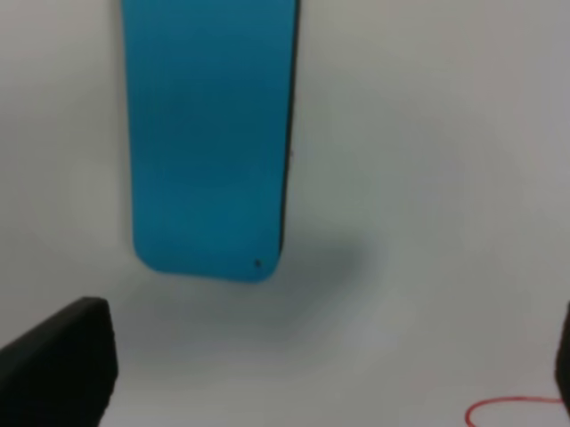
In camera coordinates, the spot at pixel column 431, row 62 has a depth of 6 inches.
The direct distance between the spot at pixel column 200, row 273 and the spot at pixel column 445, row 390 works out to 4 inches.
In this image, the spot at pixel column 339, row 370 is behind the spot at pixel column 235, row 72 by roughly 1 inch.
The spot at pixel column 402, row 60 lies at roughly 6 inches from the camera.
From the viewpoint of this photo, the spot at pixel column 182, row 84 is 6 inches away.
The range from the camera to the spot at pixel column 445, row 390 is 7 inches.
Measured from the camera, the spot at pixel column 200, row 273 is 7 inches away.
